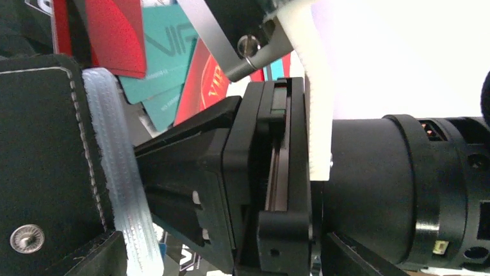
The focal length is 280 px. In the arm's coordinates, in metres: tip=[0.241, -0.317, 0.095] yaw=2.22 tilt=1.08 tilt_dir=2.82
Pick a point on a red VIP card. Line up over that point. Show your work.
Red VIP card: pixel (97, 20)
Spot straight below the gripper: (150, 234)
Error right in the image ≈ 0.000 m
Error up in the image ≈ 0.108 m
Image right, in the arm's axes = (cos(yaw), sin(yaw)) = (cos(2.22), sin(2.22)) = (-0.605, 0.797)
Image up, in the arm's axes = (-sin(yaw), cos(yaw)) = (-0.797, -0.605)
Move = error right × image right + error up × image up = 0.000 × (-0.605, 0.797) + 0.108 × (-0.797, -0.605) = (-0.086, -0.065) m
Target = tip + move = (0.241, -0.317) + (-0.086, -0.065) = (0.155, -0.382) m
Length of the move = √((-0.086)² + (-0.065)²) = 0.108 m
Already lined up (within 0.02 m)? 0.108 ≥ 0.02, so no
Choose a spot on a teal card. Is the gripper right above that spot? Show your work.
Teal card: pixel (170, 31)
Spot straight below the gripper: (150, 234)
Error right in the image ≈ 0.055 m
Error up in the image ≈ 0.124 m
Image right, in the arm's axes = (cos(yaw), sin(yaw)) = (cos(2.22), sin(2.22)) = (-0.605, 0.797)
Image up, in the arm's axes = (-sin(yaw), cos(yaw)) = (-0.797, -0.605)
Move = error right × image right + error up × image up = 0.055 × (-0.605, 0.797) + 0.124 × (-0.797, -0.605) = (-0.132, -0.031) m
Target = tip + move = (0.241, -0.317) + (-0.132, -0.031) = (0.109, -0.348) m
Length of the move = √((-0.132)² + (-0.031)²) = 0.136 m
Lined up (within 0.02 m)? 0.136 ≥ 0.02, so no
